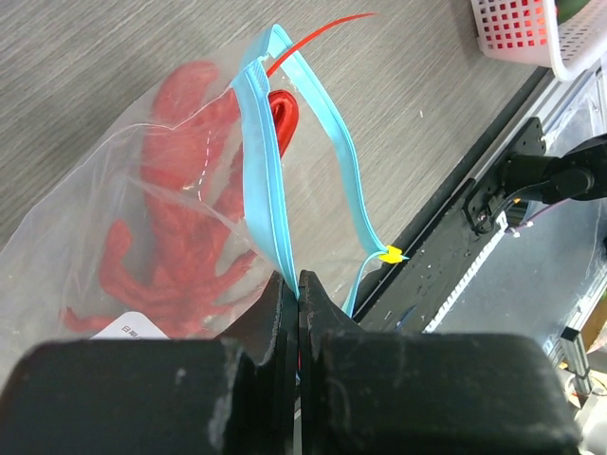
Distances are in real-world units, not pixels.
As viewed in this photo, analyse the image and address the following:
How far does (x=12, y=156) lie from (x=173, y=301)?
0.508 ft

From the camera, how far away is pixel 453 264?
524 millimetres

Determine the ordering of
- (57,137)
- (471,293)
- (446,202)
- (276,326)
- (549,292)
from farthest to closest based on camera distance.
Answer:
(549,292) > (471,293) > (446,202) > (57,137) > (276,326)

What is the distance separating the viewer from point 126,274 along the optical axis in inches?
11.77

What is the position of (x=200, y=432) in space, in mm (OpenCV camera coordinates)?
(-8, 16, 29)

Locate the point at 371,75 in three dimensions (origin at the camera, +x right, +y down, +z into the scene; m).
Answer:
(0.069, -0.159, 0.382)

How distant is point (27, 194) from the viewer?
24.7 centimetres

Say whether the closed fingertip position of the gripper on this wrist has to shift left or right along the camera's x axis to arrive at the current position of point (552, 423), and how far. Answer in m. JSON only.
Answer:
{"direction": "right", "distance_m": 0.023}

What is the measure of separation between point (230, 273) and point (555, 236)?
2.078 ft

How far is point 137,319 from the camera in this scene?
307 mm

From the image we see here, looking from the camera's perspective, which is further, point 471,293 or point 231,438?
point 471,293

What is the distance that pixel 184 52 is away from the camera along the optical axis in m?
0.28

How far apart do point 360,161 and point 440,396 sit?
0.38m

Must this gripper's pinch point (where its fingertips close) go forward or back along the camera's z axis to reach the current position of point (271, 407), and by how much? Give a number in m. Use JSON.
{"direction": "back", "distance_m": 0.092}

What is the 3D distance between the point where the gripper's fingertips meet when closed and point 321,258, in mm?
247

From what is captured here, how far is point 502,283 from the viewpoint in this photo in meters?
0.61

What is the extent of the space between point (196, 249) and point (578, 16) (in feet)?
1.78

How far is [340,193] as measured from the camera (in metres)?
0.39

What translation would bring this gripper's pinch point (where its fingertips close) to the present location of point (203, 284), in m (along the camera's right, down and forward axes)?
(-0.085, 0.030, 0.176)

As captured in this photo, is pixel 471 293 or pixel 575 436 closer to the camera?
pixel 575 436

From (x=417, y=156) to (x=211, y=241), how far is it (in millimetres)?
265

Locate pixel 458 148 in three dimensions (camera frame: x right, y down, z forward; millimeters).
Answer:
(201, -106, 482)

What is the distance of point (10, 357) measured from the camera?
0.26m

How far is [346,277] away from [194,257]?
17.6cm

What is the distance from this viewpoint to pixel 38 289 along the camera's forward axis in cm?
26.6

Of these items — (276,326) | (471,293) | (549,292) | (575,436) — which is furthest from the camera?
(549,292)
